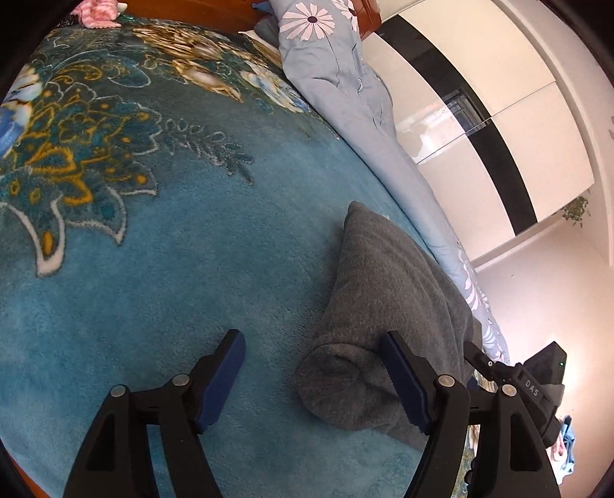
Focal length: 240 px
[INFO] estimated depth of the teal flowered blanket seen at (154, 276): 0.098 m
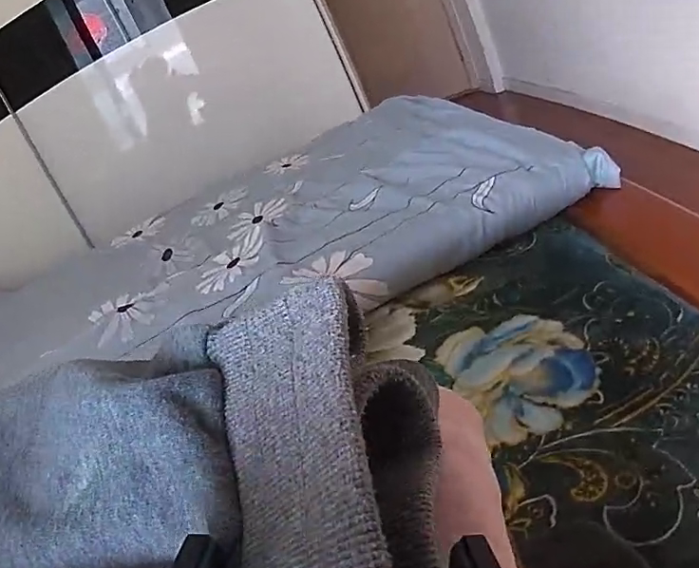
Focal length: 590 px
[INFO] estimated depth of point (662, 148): 2.055 m
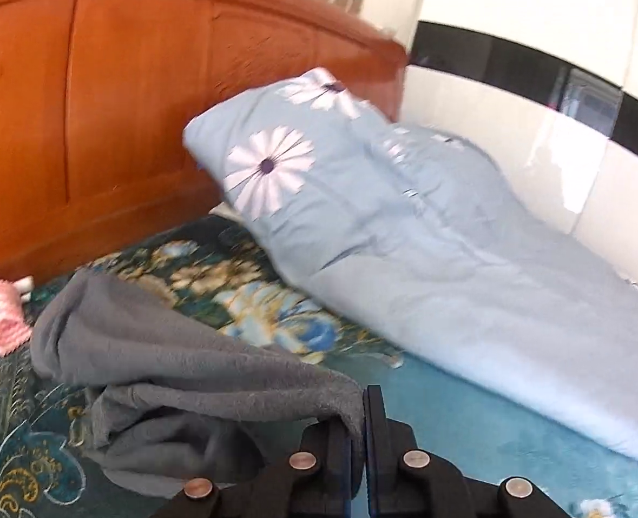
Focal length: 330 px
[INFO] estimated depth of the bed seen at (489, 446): 0.315 m
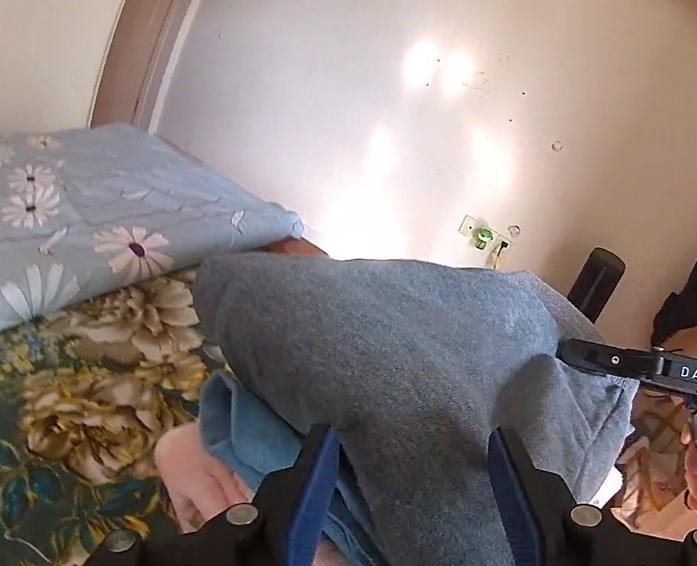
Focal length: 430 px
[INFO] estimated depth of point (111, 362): 0.502 m
